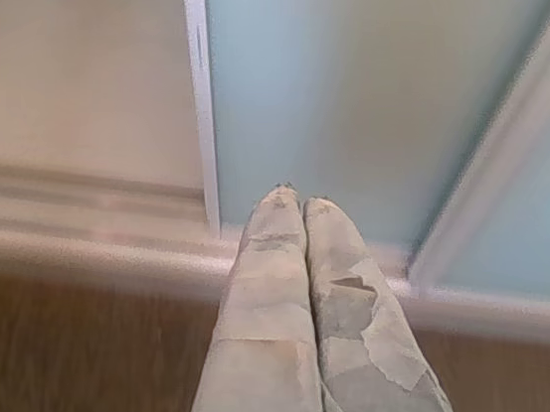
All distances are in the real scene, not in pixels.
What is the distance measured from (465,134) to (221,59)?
19.9 cm

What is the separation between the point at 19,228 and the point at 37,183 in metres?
0.06

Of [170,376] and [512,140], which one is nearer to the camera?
[512,140]

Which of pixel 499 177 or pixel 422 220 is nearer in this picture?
pixel 499 177

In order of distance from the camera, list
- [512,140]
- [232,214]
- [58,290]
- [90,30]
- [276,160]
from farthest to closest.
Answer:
[90,30]
[58,290]
[232,214]
[276,160]
[512,140]

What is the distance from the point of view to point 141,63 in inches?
32.01

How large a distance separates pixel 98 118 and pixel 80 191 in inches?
3.92

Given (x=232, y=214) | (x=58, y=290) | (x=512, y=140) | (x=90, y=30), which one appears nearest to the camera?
(x=512, y=140)

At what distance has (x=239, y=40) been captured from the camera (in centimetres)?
44.7

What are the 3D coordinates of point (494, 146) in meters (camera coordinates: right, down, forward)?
(0.155, -0.042, 0.463)

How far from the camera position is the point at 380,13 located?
1.365 feet

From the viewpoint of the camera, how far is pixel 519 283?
643mm

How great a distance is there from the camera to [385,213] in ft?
2.07

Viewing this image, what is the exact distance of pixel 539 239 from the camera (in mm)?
565

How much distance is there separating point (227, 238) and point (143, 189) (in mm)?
119

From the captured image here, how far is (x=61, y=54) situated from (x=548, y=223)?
60.5 centimetres

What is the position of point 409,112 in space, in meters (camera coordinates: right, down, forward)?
(0.101, -0.071, 0.497)

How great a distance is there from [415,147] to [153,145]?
1.119 feet

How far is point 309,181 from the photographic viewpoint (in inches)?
23.39

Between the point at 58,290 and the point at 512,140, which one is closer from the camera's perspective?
the point at 512,140

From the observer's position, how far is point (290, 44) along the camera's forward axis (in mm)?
447

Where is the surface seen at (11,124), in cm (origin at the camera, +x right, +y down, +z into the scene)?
(-31.7, -9.8, 75.6)

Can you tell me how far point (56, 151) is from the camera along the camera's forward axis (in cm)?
74.2
